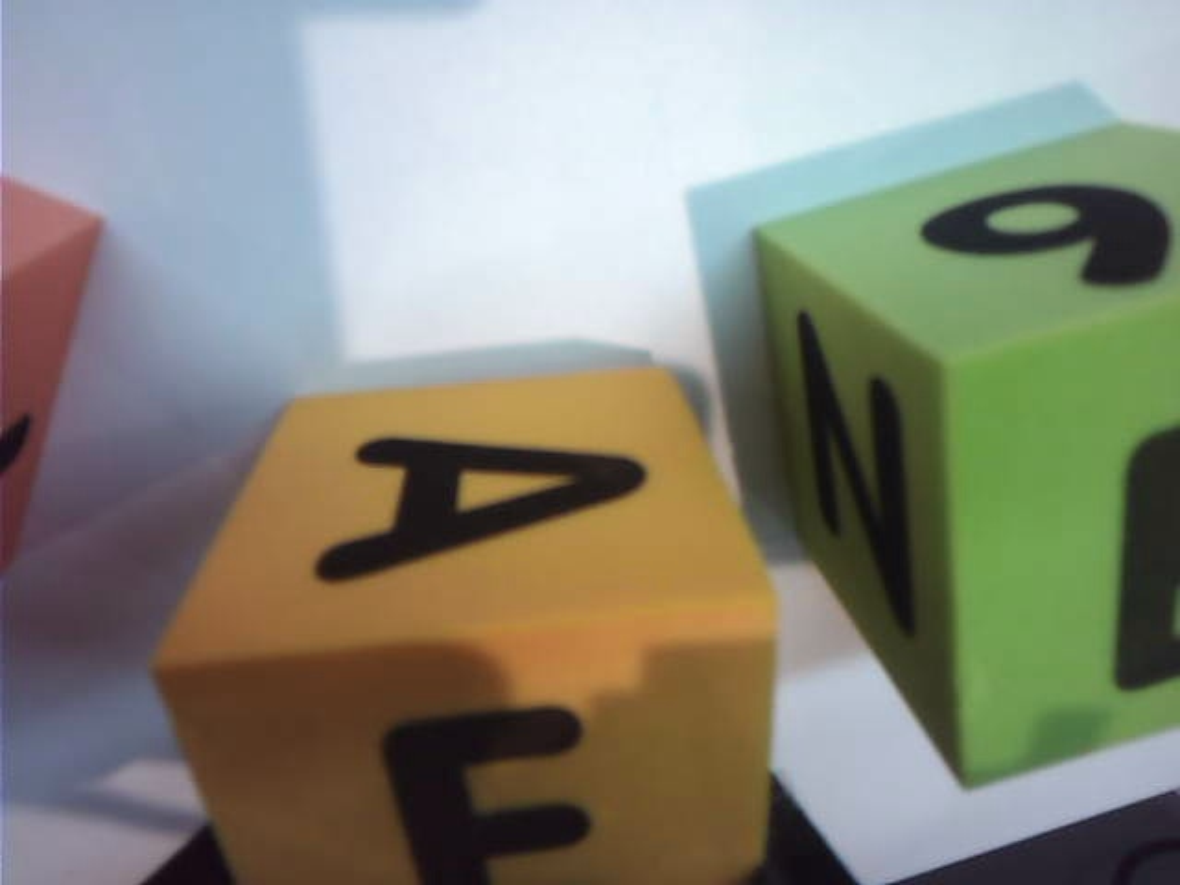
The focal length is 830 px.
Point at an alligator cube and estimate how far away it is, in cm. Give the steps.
Location: (482, 609)
Edges: (170, 625), (775, 625)
Size in the image = 775 - 170 = 605 px
Real size: about 5.0 cm
Depth = focal length * real size / size in the image = 830 * 5.0 / 605 = 6.9 cm
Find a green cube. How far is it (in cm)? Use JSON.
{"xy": [996, 463], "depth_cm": 6.9}
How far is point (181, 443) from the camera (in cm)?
11.0
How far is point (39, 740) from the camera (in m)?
0.127
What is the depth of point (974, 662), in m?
0.079
